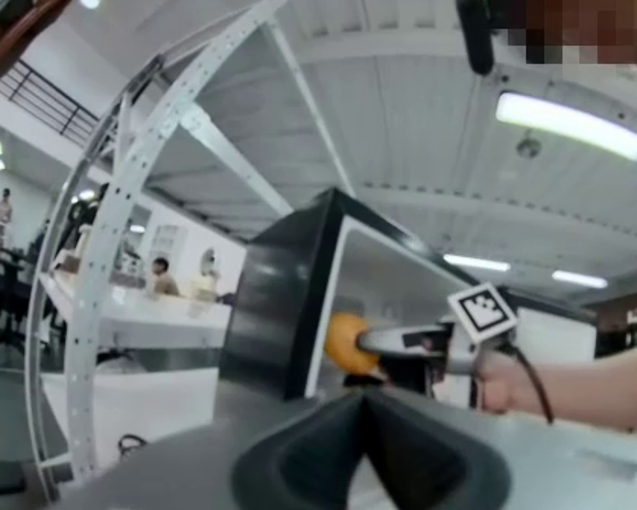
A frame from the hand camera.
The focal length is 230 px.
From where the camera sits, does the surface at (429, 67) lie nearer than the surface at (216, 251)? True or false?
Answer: true
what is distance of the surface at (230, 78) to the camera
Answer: 0.74 metres
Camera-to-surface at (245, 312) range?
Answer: 0.35 metres
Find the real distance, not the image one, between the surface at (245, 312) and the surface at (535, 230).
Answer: 3.79 metres
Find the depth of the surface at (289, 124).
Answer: 0.91 metres
